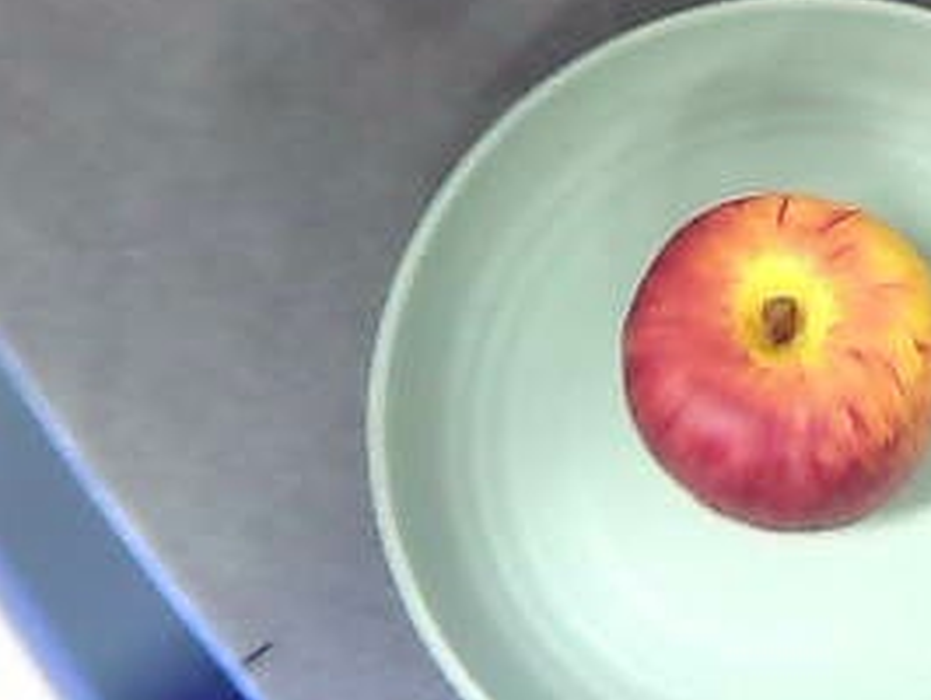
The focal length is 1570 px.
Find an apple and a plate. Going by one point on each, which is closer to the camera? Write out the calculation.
Apple: at (785, 344), depth: about 31.6 cm
Plate: at (740, 687), depth: about 38.1 cm
Compare the depths: 31.6 < 38.1
Closer to the camera: apple
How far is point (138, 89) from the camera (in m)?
0.410
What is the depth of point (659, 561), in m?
0.385
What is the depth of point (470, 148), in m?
0.400
